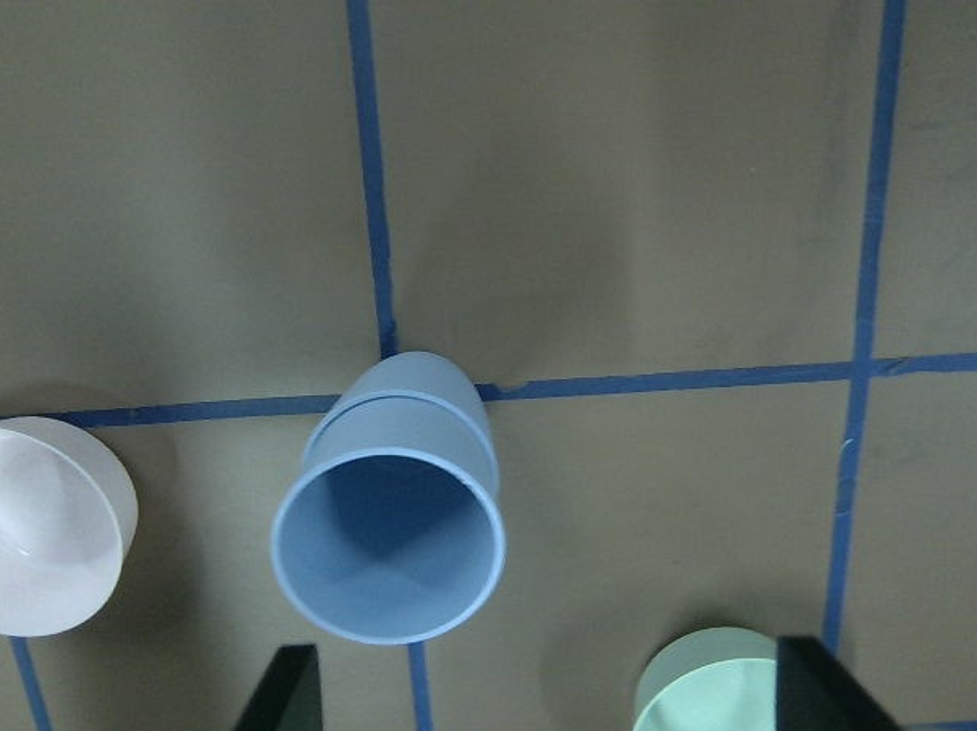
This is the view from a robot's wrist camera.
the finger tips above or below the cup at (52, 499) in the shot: below
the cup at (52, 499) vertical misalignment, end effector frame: down by 2.8 cm
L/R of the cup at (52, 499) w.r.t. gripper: left
